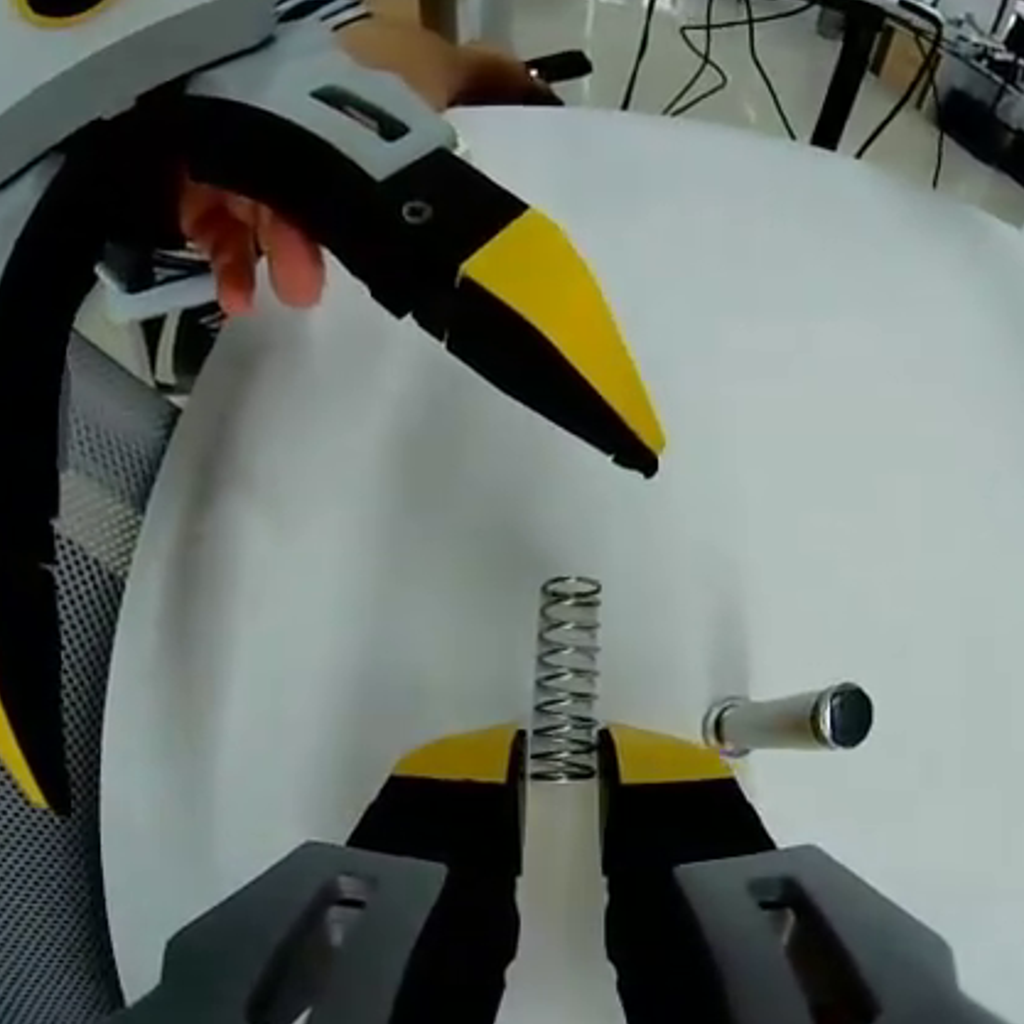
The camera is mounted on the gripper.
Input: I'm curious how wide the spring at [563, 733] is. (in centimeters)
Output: 1.5 centimeters
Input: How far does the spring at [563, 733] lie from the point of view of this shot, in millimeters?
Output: 121 millimeters
